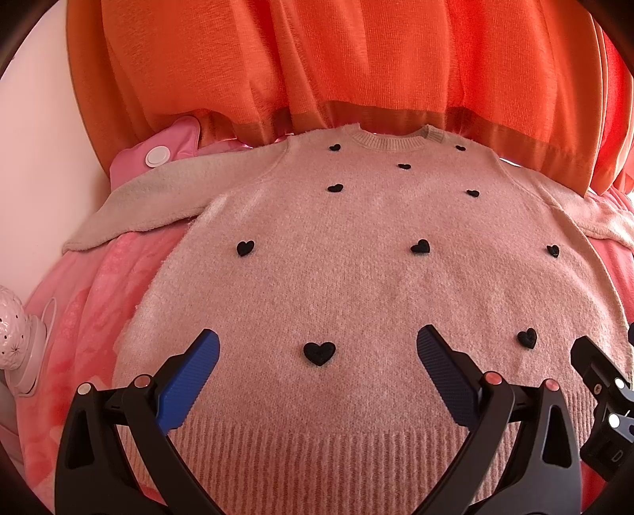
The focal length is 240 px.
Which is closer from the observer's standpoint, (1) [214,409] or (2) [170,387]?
(2) [170,387]

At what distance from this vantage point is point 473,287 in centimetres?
16.6

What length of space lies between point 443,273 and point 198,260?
0.226 m

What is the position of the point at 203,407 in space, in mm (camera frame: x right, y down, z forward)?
(-73, 95, 125)

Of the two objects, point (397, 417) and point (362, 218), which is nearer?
point (397, 417)

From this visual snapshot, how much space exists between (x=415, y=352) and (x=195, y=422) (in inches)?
5.96

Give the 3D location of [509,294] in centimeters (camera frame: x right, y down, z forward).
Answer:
(16.2, 2.8, 15.4)

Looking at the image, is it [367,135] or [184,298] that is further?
[367,135]

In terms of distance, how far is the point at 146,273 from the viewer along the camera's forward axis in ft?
0.966

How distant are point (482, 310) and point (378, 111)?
36.9 centimetres

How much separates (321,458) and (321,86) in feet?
1.566

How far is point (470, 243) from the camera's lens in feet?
0.649

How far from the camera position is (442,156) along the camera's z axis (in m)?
0.330

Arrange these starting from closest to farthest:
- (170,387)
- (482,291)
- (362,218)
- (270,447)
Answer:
1. (170,387)
2. (270,447)
3. (482,291)
4. (362,218)

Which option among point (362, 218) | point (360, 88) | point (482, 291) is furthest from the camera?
point (360, 88)

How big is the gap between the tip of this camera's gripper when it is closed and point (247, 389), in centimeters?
6.4

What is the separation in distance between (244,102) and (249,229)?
0.890 ft

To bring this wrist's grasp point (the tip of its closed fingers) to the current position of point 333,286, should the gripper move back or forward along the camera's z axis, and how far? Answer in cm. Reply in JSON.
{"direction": "forward", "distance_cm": 5.5}

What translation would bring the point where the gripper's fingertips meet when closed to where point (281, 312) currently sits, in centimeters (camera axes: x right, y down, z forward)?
(-2.4, 0.3, 4.3)

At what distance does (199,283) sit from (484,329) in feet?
0.783

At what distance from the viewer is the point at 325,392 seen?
130 millimetres

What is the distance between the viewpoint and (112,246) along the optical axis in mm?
359

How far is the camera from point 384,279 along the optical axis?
0.184 m

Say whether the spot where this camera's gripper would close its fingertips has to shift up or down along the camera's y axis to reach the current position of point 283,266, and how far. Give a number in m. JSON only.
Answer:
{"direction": "up", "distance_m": 0.030}

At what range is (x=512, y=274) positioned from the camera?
0.543 feet

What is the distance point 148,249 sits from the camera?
33.0cm

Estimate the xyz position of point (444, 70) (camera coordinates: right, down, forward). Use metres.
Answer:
(0.209, -0.308, 0.260)
